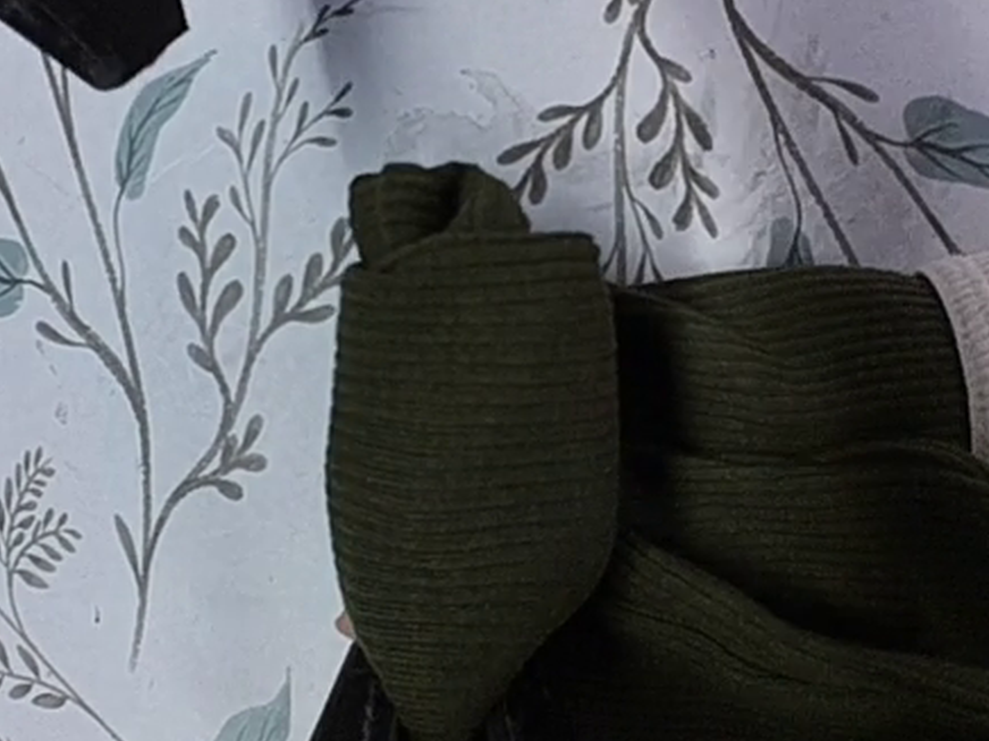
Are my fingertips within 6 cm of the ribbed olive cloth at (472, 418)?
Yes.
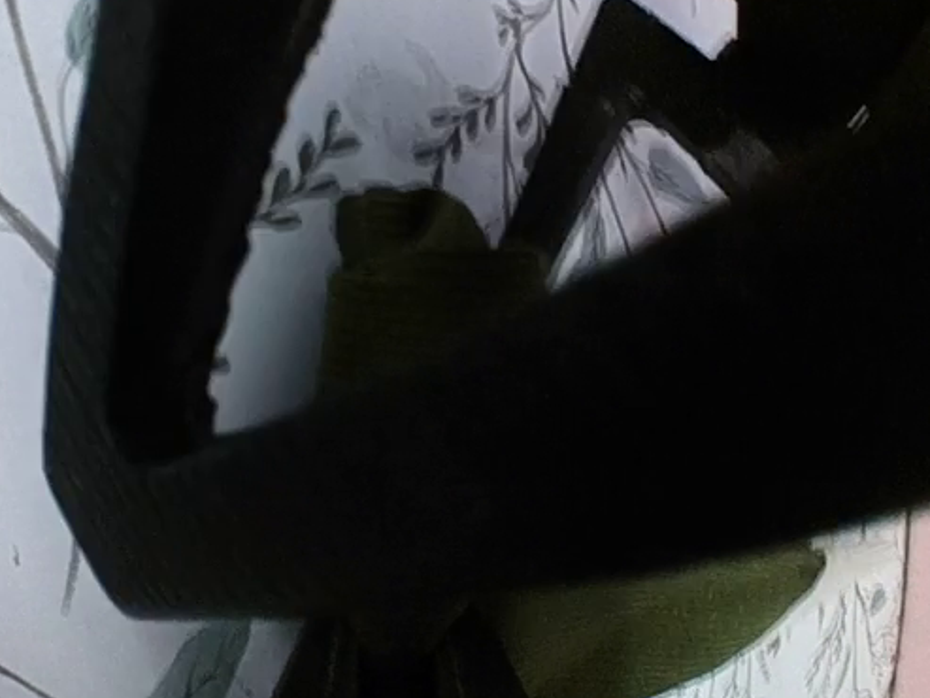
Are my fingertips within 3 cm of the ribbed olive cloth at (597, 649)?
No.
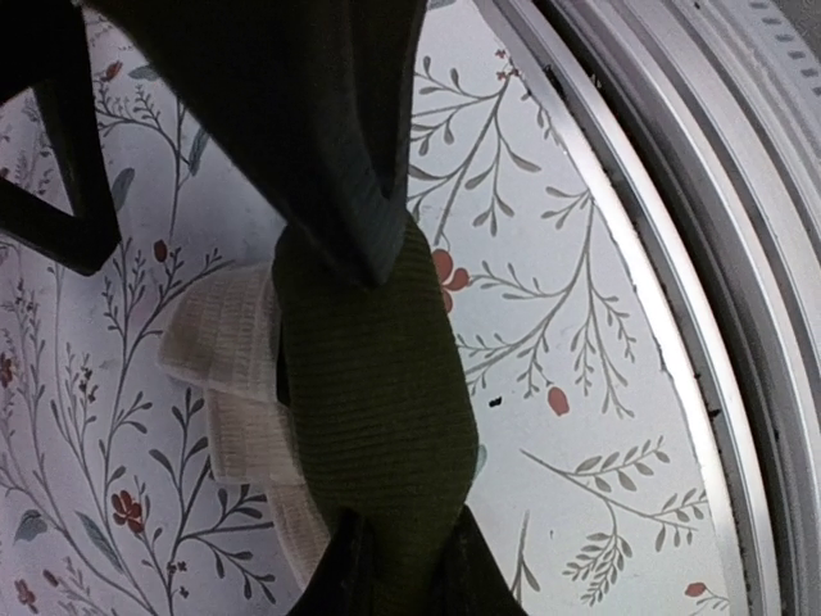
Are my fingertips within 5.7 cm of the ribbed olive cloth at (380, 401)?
Yes.
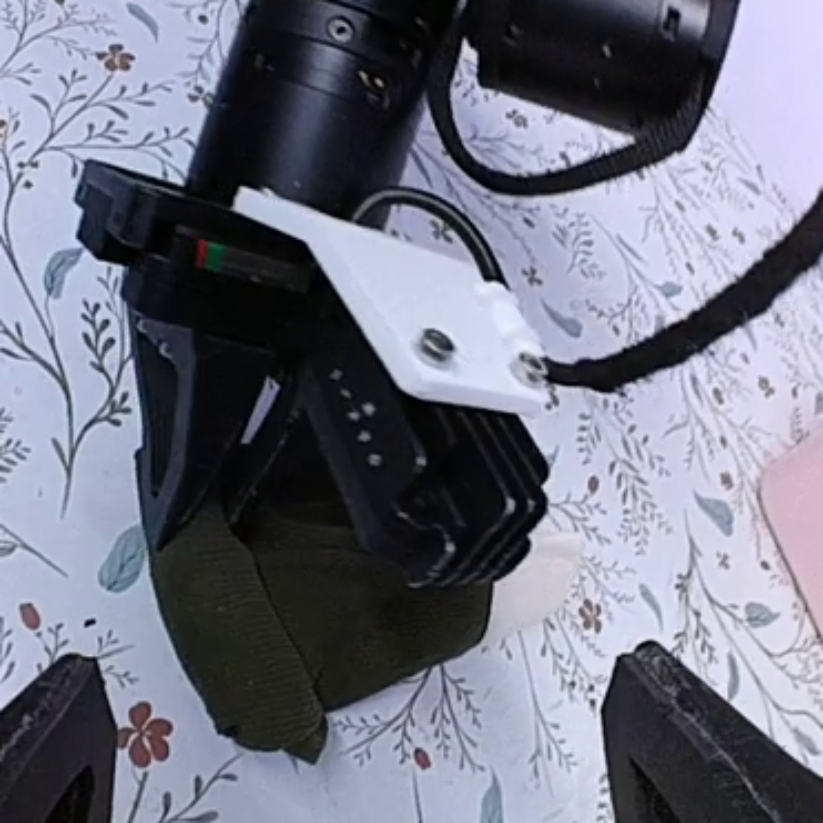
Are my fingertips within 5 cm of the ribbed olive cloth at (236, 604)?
No.
